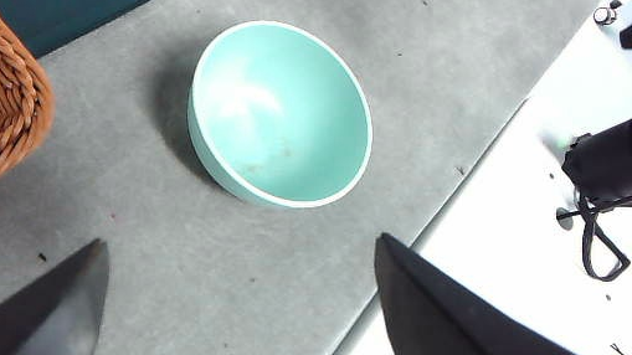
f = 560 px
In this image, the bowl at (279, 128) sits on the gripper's right.
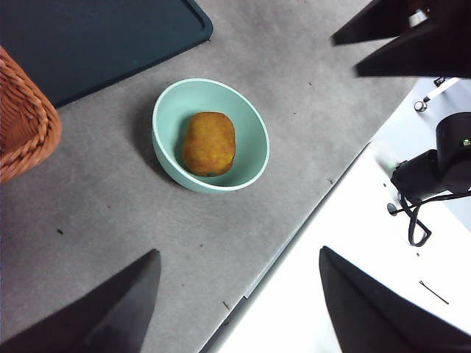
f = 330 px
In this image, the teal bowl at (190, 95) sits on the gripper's left.
